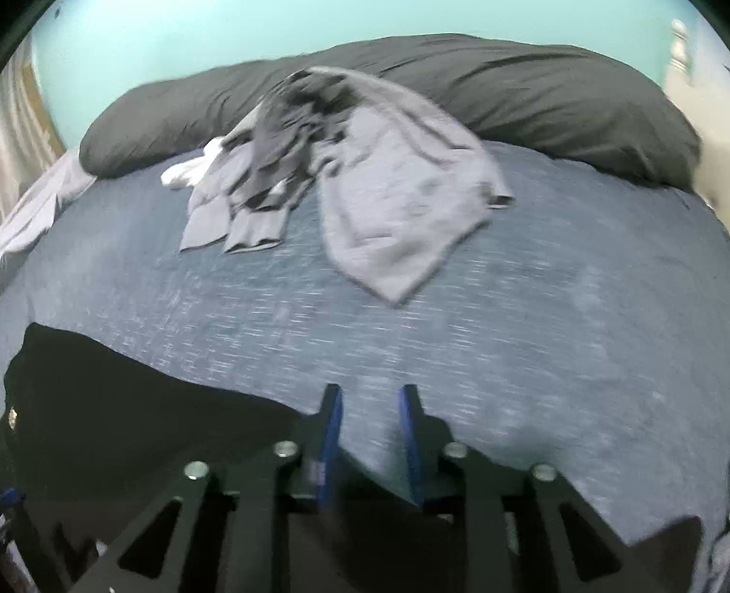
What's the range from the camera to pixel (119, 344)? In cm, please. Roughly 24.7 centimetres.
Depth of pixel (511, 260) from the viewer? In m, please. That's 0.279 metres.
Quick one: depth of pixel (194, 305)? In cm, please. Looks like 27.5 centimetres.
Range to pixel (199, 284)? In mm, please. Somewhere near 294 millimetres.
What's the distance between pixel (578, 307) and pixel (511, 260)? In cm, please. That's roughly 8.6 centimetres.
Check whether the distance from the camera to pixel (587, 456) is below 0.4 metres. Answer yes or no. Yes
